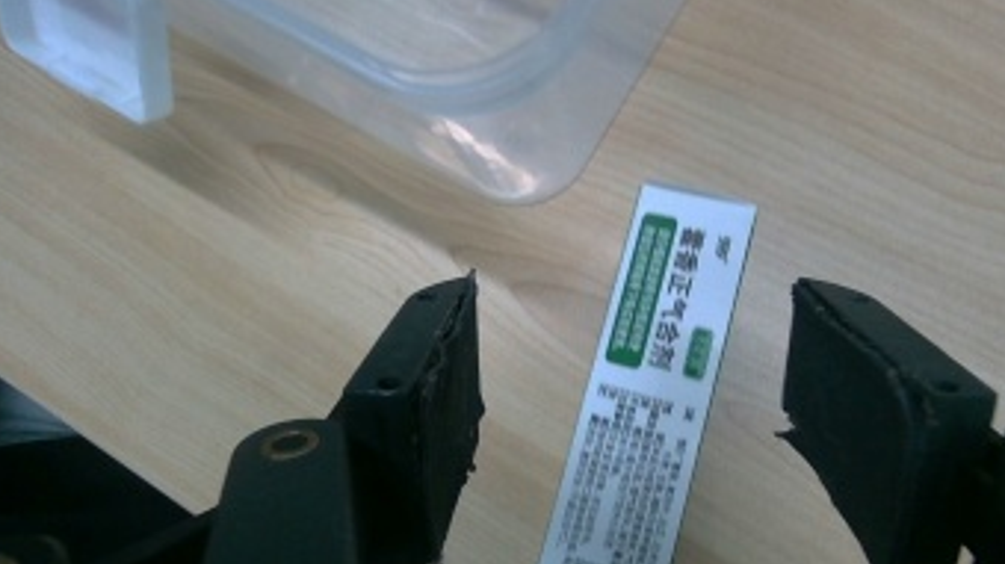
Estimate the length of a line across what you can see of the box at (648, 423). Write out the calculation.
True size ≈ 2.6 cm
Edges: (584, 407), (701, 436)
Apparent size = √((701 − 584)² + (436 − 407)²) = 121 px
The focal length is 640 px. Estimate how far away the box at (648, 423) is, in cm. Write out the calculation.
Distance from the camera = focal length × true size ÷ apparent size = 640 × 2.6 ÷ 121 = 13.8 cm
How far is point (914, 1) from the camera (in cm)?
25.5
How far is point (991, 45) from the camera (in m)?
0.25
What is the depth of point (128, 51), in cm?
20.2
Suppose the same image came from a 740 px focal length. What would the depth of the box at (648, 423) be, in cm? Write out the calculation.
Distance from the camera = focal length × true size ÷ apparent size = 740 × 2.6 ÷ 121 = 15.9 cm
